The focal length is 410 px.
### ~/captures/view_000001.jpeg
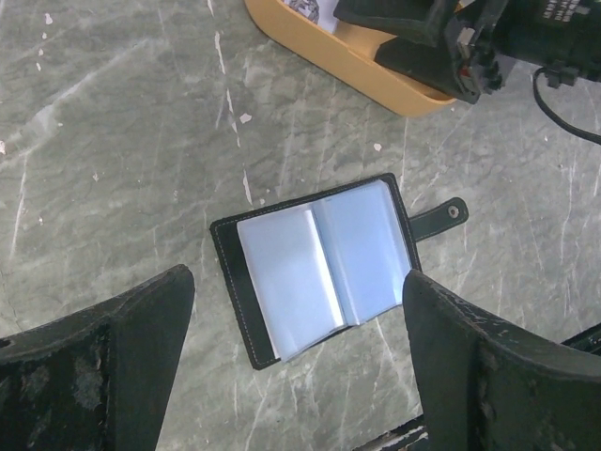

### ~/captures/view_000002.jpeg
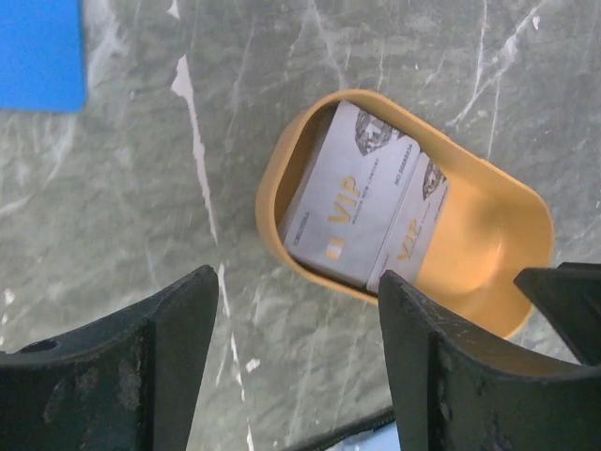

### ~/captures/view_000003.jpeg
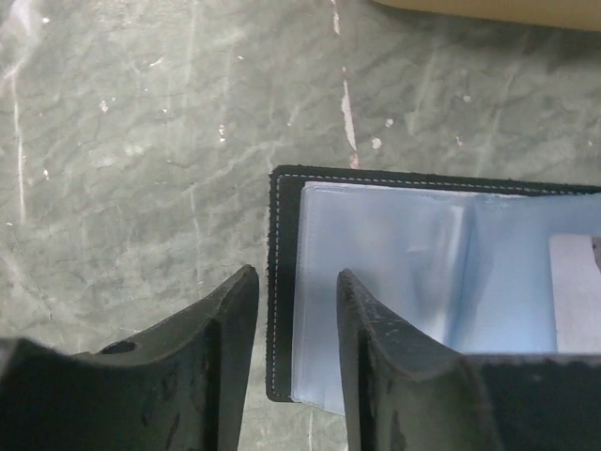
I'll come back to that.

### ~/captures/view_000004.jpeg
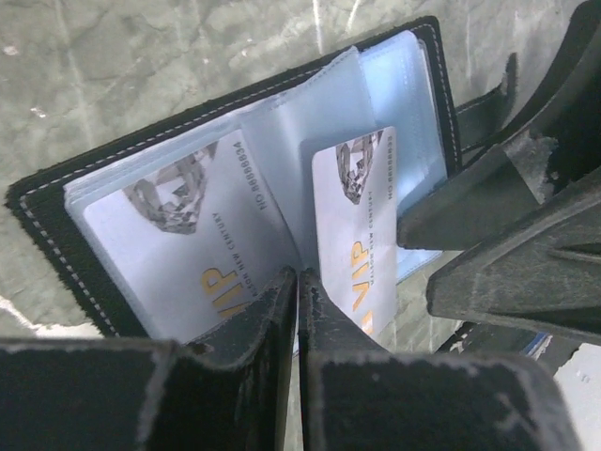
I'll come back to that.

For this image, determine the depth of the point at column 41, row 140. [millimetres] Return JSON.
{"answer_mm": 109}

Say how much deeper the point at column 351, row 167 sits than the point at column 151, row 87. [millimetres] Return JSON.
{"answer_mm": 23}

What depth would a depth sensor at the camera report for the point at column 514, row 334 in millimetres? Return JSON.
{"answer_mm": 256}

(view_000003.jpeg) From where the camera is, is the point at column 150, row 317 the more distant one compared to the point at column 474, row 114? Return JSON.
{"answer": true}

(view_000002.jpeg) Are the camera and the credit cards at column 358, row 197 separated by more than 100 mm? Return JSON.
{"answer": true}

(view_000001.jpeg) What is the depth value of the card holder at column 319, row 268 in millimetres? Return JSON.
{"answer_mm": 290}

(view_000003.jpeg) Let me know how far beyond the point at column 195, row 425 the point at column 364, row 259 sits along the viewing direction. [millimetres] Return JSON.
{"answer_mm": 87}

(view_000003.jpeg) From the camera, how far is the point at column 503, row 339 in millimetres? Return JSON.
{"answer_mm": 147}

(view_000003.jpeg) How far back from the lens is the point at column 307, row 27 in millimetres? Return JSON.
{"answer_mm": 145}

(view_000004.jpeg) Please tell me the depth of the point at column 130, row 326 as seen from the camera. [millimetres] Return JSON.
{"answer_mm": 126}

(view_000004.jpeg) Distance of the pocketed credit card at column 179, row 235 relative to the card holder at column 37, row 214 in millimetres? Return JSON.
{"answer_mm": 37}

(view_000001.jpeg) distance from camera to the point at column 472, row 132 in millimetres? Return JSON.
{"answer_mm": 382}

